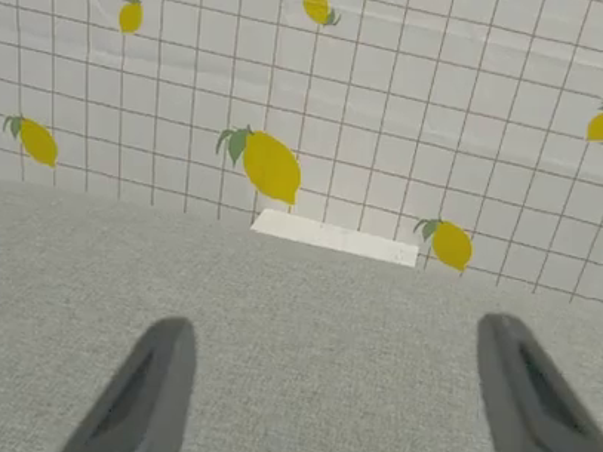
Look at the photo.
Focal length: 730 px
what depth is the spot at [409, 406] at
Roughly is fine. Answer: 31 cm
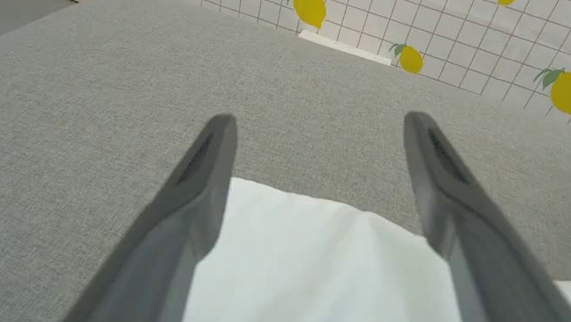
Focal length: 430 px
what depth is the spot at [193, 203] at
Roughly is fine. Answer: 9 cm
